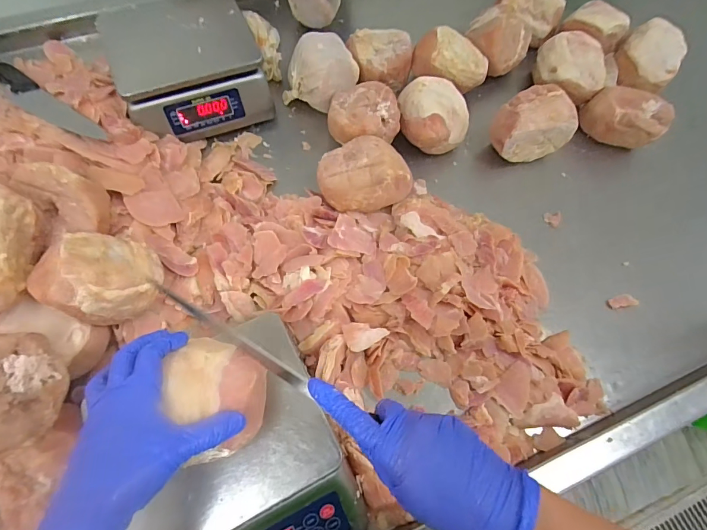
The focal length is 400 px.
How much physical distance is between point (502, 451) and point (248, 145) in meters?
0.61

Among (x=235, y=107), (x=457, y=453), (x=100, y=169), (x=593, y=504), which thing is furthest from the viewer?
(x=593, y=504)

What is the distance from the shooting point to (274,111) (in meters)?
0.73

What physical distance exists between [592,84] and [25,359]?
0.97 meters

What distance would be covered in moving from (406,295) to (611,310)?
32.5 cm

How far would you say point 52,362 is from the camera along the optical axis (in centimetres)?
43.2

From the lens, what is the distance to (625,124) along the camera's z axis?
72.3cm

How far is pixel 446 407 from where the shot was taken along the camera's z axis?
53.7 cm

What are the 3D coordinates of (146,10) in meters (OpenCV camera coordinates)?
(-0.339, -0.416, 0.655)

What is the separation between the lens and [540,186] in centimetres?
71.8

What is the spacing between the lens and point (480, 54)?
2.449 feet

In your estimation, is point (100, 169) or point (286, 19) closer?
point (100, 169)

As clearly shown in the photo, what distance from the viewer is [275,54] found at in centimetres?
78.6

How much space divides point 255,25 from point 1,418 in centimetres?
73.0

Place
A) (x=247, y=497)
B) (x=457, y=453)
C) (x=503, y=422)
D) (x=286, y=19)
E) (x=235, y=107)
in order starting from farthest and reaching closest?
(x=286, y=19) → (x=235, y=107) → (x=503, y=422) → (x=247, y=497) → (x=457, y=453)

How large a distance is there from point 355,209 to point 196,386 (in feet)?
1.18

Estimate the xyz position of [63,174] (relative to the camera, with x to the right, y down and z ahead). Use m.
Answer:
(-0.375, -0.116, 0.515)

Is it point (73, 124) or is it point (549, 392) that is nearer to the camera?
point (549, 392)

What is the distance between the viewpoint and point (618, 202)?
0.71 meters

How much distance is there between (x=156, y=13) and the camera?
65.7 cm

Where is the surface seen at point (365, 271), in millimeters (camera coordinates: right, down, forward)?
(17, 10, 586)

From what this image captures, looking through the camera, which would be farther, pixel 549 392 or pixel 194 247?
pixel 194 247

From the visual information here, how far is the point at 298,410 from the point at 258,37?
69.5 cm
